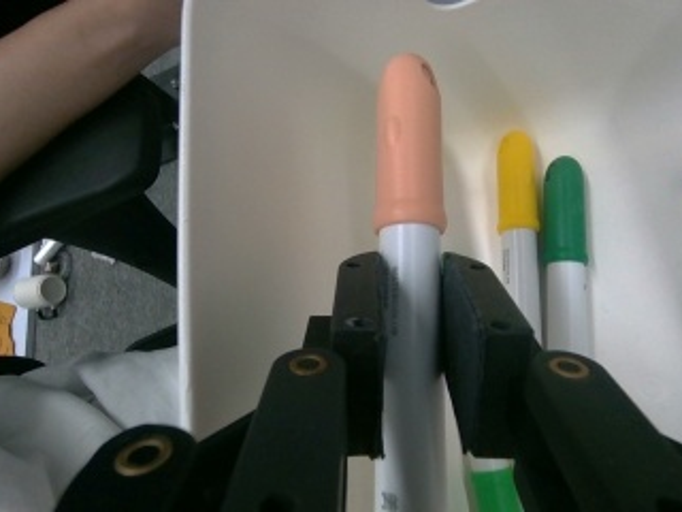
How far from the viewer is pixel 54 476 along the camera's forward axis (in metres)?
0.301

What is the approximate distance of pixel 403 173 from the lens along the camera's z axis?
0.101 meters

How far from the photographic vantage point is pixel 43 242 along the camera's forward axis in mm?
1356

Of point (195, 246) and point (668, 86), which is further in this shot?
point (668, 86)

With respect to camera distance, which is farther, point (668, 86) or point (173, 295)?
point (173, 295)

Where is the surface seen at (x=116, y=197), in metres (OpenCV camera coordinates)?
(-0.137, -0.036, 0.289)

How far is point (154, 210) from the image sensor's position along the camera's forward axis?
398 millimetres

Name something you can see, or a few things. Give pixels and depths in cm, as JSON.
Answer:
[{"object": "peach cap", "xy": [408, 150], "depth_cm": 10.2}, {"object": "yellow-capped marker", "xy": [518, 182], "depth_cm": 18.9}]

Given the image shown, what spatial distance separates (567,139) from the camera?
0.194m

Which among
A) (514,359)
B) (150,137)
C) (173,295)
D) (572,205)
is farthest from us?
(173,295)

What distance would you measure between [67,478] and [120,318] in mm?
975

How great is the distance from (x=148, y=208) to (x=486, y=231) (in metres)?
0.290

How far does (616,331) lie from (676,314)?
0.069 feet

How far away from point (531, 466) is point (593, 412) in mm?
15

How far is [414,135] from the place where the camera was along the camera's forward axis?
0.338 feet

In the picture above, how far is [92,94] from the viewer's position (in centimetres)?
28.4

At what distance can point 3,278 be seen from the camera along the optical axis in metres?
1.390

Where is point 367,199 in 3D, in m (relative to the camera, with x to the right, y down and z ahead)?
(0.009, -0.020, 0.161)
